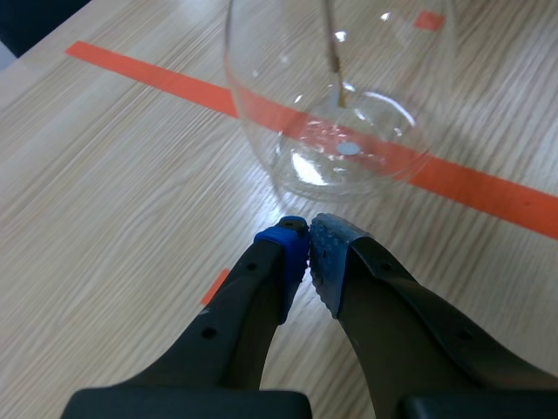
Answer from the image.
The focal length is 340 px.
In three-dimensional space, how far apart are point (466, 257) and point (383, 257)?
Options: 5 centimetres | 9 centimetres | 7 centimetres

7 centimetres

Which sits further from the lens, point (383, 257) or point (114, 309)?
Options: point (114, 309) | point (383, 257)

point (114, 309)

How far does point (294, 30) lie from the point of view of this shot?
Options: 25 centimetres | 18 centimetres | 36 centimetres

25 centimetres

Depth of point (466, 257) from the viewer?
Options: 14 centimetres | 8 centimetres

14 centimetres

What is the depth value of point (212, 250)?
Options: 8 centimetres | 17 centimetres

17 centimetres

how far away is point (357, 55) from the camera in this shot
Options: 99 centimetres | 209 centimetres | 22 centimetres | 47 centimetres

22 centimetres

